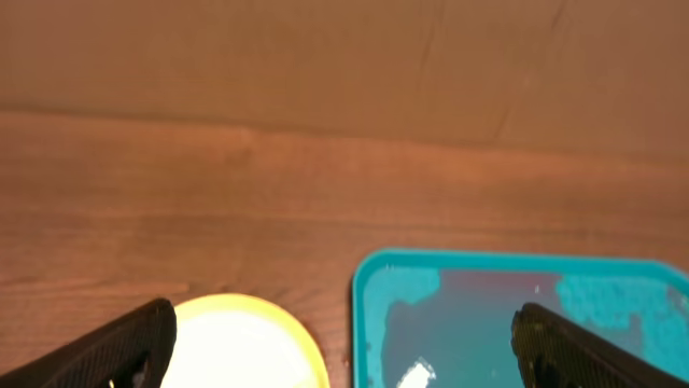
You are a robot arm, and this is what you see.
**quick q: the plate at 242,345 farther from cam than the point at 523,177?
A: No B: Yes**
A

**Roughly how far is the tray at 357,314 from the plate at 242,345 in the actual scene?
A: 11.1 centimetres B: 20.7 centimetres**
A

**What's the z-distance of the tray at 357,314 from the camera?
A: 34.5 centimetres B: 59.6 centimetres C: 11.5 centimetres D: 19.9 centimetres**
A

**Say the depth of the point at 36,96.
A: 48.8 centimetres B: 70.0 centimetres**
A

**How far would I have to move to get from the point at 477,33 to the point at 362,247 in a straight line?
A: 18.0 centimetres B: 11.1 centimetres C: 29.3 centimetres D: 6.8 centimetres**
C

